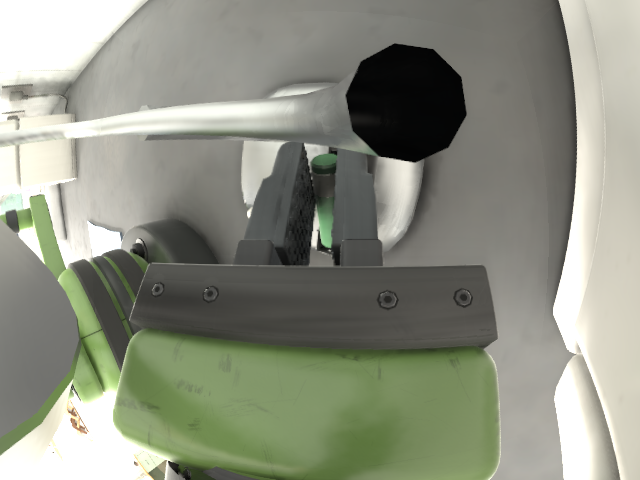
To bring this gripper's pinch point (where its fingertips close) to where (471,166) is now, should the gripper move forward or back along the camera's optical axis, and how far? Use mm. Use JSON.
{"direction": "forward", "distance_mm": 19}

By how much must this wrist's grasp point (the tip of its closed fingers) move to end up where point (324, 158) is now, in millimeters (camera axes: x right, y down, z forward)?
(-1, -7, -1)

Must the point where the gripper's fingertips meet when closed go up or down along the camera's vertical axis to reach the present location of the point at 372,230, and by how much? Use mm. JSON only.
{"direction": "down", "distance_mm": 27}

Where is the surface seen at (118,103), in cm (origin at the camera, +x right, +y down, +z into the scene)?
(-29.6, -20.0, 32.3)

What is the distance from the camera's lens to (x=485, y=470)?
0.037 m

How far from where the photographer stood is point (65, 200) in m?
0.586

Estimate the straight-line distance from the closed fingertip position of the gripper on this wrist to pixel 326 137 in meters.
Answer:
0.098

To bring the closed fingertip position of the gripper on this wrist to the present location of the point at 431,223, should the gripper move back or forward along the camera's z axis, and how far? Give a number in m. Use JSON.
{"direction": "forward", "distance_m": 0.039}

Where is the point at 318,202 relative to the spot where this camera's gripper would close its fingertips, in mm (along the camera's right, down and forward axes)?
(-3, 12, 9)

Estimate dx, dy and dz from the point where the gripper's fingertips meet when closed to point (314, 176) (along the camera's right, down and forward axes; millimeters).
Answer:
(-5, 2, -1)

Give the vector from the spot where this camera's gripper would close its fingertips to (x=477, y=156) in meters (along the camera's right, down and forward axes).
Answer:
(0.086, -0.017, 0.016)

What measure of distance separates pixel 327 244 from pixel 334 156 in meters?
0.047

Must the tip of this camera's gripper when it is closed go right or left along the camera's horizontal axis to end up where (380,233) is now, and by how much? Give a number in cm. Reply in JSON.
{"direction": "right", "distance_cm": 3.1}

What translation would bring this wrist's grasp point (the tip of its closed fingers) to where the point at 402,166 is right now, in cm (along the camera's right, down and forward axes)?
(4.1, -0.9, 1.8)

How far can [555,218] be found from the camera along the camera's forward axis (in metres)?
0.127

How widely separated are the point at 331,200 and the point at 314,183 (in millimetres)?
11

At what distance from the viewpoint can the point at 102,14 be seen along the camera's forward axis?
9.68 inches

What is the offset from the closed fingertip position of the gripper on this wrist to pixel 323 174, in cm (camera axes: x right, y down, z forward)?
(-0.1, 0.2, -0.4)

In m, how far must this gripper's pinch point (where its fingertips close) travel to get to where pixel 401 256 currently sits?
0.083
